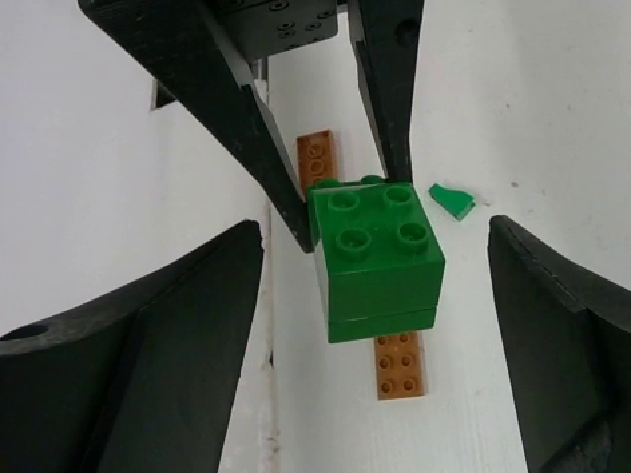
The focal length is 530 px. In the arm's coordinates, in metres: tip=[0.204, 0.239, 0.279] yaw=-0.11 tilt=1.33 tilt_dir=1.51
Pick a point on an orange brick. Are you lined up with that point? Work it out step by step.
Orange brick: pixel (403, 361)
Going straight down, the gripper lands at: (374, 231)
Gap right in the image ≈ -0.041 m (as if seen from straight overhead; perspective puts the point's pixel right of the landing spot)
Gap up in the image ≈ -0.012 m
Image right, in the arm's axes = (cos(yaw), sin(yaw)) = (cos(-0.11), sin(-0.11)) = (0.994, -0.110)
Image up, in the arm's axes = (-sin(yaw), cos(yaw)) = (0.110, 0.994)
Move = gap right × image right + gap up × image up = -0.041 × (0.994, -0.110) + (-0.012) × (0.110, 0.994) = (-0.042, -0.007) m
New position = tip + move = (0.204, 0.239) + (-0.042, -0.007) = (0.162, 0.232) m
Distance to move = √((-0.042)² + (-0.007)²) = 0.043 m
Lined up (within 0.02 m)? 0.043 ≥ 0.02, so no
